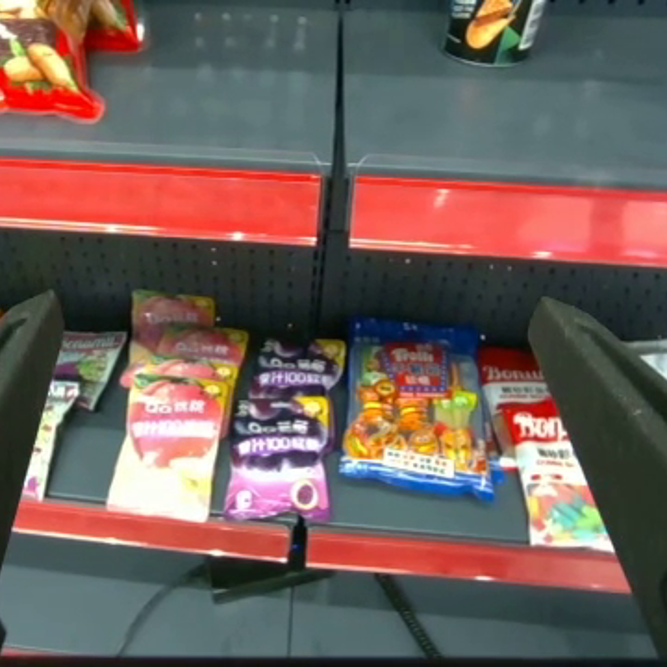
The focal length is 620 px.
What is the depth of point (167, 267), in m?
0.784
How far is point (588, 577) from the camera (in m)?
0.626
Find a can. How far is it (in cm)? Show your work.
Pixel: (504, 28)
Opposite edges: (447, 33), (534, 33)
Size in pixels = 534 - 447 = 87 px
Real size ≈ 6.0 cm
Distance = focal length × real size / size in pixels = 620 × 6.0 / 87 = 42.8 cm
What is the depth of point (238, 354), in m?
0.764
